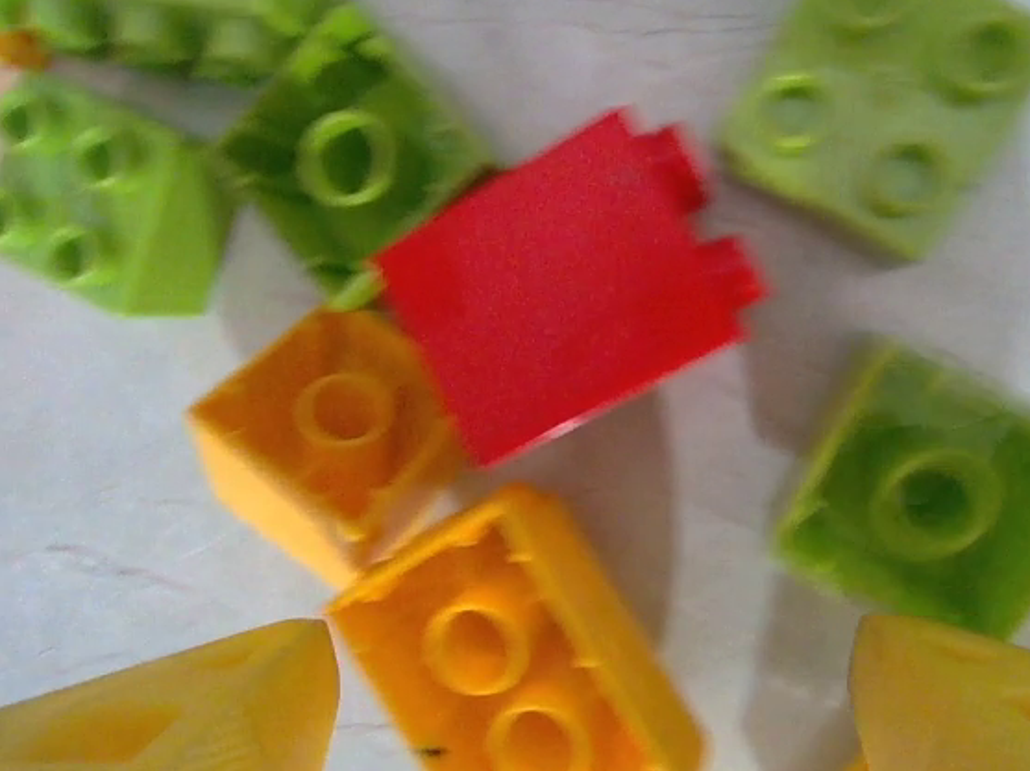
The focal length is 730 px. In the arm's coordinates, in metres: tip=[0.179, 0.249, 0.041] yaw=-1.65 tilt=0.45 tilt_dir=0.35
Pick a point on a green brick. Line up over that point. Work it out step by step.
Green brick: at (894, 84)
Where the gripper would land: (595, 646)
Gap right in the picture ~ 0.037 m
Gap up in the picture ~ 0.071 m
Picture right, in the arm's axes = (cos(yaw), sin(yaw)) = (cos(-1.65), sin(-1.65)) = (-0.079, -0.997)
Picture up, in the arm's axes = (-sin(yaw), cos(yaw)) = (0.997, -0.079)
Move = gap right * picture right + gap up * picture up = 0.037 * (-0.079, -0.997) + 0.071 * (0.997, -0.079) = (0.068, -0.042) m
New position = tip + move = (0.179, 0.249) + (0.068, -0.042) = (0.247, 0.207) m
Length of the move = sqrt(0.068**2 + (-0.042)**2) = 0.080 m
Lined up before moving (within 0.02 m)? 0.080 >= 0.02, so no
